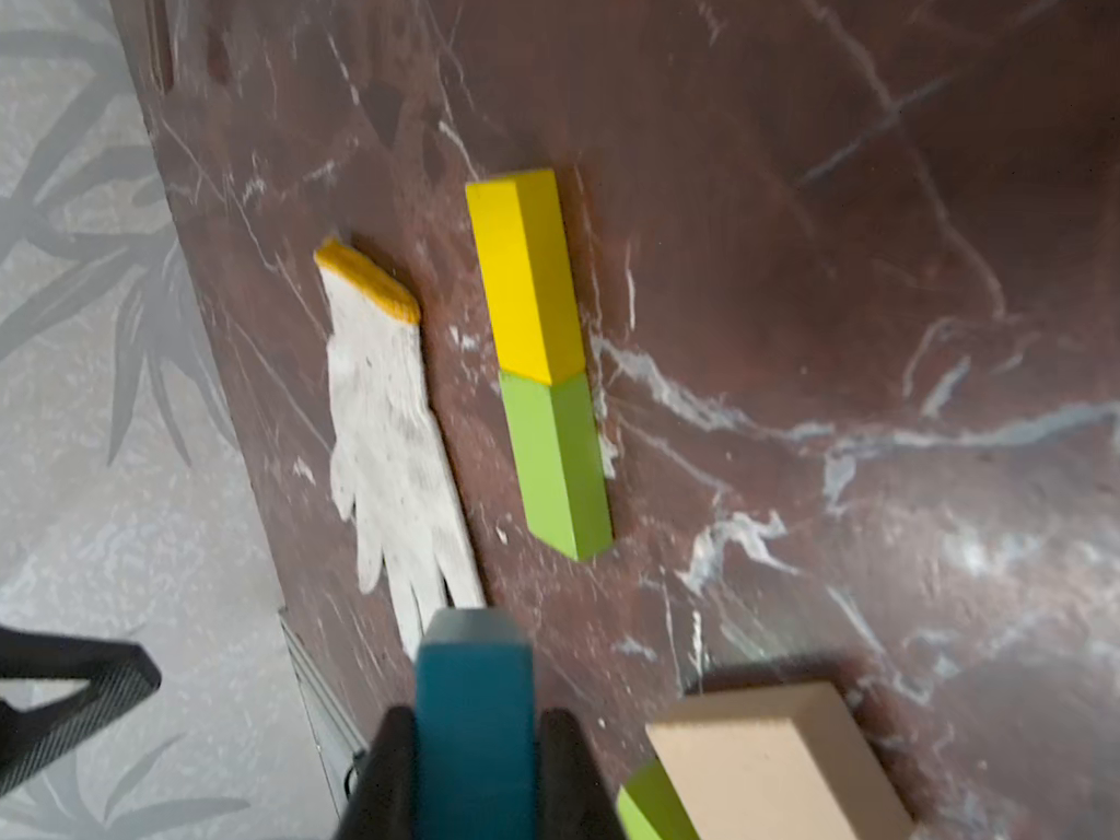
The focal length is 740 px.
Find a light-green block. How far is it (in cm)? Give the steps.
Location: (551, 429)
Edges: (544, 385), (576, 559)
Span in the image = √((576 - 544)² + (559 - 385)²) = 177 px
True span ≈ 4.8 cm
Depth = focal length · true span / span in the image = 740 · 4.8 / 177 = 20.1 cm
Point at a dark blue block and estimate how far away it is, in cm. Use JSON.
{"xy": [471, 656], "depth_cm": 9.2}
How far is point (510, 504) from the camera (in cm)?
25.8
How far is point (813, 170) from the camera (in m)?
0.126
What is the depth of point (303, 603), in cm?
65.8
